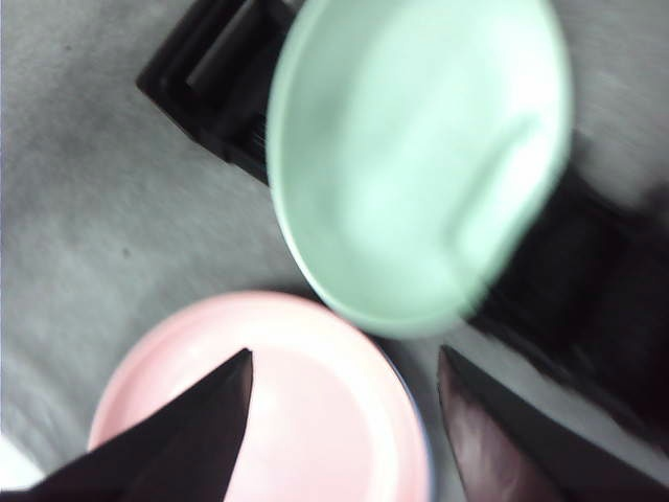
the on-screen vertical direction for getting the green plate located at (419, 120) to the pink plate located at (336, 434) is down
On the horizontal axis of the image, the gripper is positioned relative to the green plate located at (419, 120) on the left.
